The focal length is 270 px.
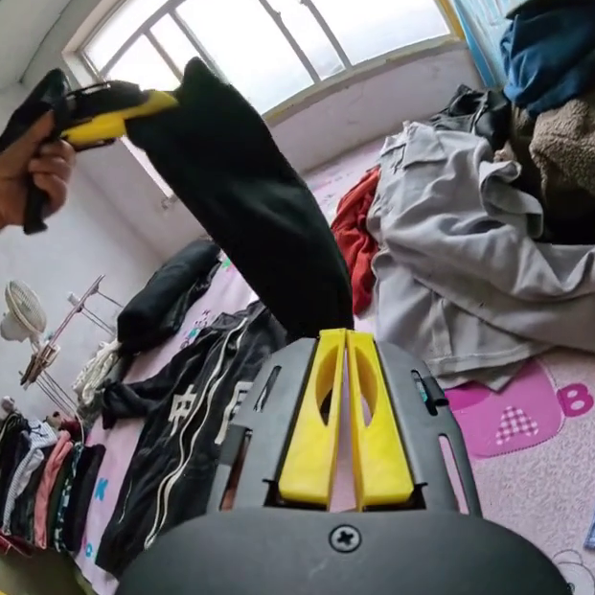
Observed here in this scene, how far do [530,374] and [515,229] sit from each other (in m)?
0.178

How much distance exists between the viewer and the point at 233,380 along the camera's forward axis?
0.496m

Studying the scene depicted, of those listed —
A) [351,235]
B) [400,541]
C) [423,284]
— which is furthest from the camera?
[351,235]

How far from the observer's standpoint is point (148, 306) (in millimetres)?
900

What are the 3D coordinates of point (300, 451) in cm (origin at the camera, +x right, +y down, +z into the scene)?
(0.0, 4.1, 6.4)

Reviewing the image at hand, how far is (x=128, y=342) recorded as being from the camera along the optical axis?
3.231 ft

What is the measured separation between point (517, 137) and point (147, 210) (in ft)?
7.969

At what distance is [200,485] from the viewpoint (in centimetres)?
34.4

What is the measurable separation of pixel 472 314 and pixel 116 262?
2375 mm

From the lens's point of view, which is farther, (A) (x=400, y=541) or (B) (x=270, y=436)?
(B) (x=270, y=436)

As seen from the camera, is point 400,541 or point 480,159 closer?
point 400,541

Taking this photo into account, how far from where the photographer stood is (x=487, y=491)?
165mm

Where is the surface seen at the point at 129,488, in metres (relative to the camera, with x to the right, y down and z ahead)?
(-0.395, 0.401, 0.442)

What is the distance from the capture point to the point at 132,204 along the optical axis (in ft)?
6.685

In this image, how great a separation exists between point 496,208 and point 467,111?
1.441ft

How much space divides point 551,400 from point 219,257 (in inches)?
51.07

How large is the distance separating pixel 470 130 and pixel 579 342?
44.4cm

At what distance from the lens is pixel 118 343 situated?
1048 mm

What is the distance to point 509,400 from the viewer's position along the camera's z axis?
0.699 ft

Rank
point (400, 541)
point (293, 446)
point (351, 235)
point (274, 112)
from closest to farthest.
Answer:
point (400, 541) < point (293, 446) < point (351, 235) < point (274, 112)

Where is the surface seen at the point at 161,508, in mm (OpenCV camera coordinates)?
(-246, 339, 335)

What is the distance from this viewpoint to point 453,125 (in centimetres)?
45.5
